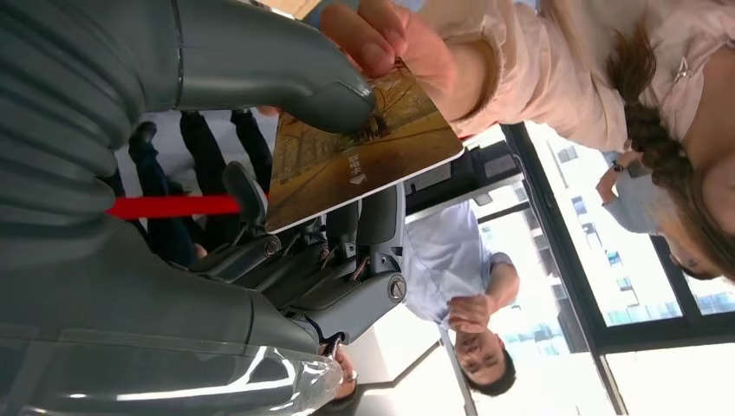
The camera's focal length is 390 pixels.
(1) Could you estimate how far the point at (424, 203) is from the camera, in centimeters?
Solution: 123.3 centimeters
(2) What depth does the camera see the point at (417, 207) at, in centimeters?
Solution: 123.0 centimeters
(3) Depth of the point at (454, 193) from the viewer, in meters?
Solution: 1.216 meters
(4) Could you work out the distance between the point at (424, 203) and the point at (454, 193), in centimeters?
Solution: 9.9 centimeters
